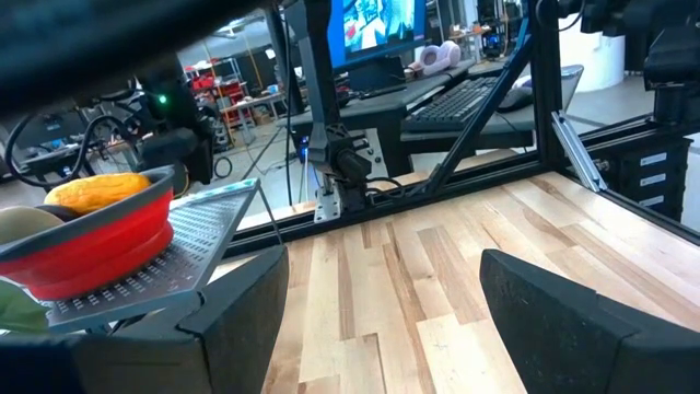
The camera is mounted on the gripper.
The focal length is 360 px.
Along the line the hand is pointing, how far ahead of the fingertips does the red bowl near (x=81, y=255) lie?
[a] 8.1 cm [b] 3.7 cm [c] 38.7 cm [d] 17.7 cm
d
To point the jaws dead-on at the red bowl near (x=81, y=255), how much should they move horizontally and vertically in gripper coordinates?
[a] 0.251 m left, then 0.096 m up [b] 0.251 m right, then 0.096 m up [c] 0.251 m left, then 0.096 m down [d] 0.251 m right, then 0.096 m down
c
